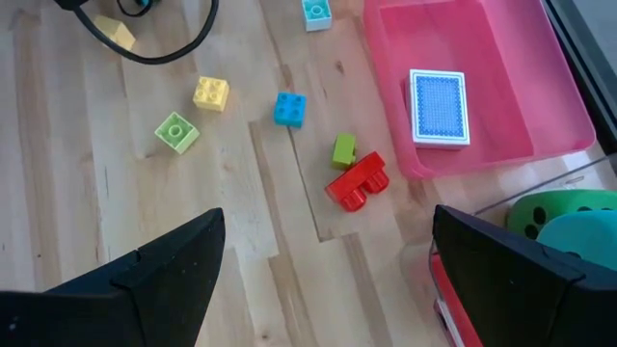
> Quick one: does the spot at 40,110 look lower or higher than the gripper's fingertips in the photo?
Higher.
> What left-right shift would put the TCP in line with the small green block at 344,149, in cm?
2.8 cm to the right.
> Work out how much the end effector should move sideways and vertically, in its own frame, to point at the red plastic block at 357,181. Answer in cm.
4.0 cm to the right, 6.8 cm down.
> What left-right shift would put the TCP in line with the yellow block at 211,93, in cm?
11.9 cm to the left.
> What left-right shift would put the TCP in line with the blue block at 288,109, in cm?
3.2 cm to the left.
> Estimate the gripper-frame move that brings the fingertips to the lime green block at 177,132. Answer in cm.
15.4 cm to the left, 2.7 cm down, 24.3 cm forward.
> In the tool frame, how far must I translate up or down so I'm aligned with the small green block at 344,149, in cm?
4.0 cm down.
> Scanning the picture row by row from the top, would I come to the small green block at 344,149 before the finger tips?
Yes.
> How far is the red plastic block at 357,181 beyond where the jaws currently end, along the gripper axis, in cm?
20.2 cm.
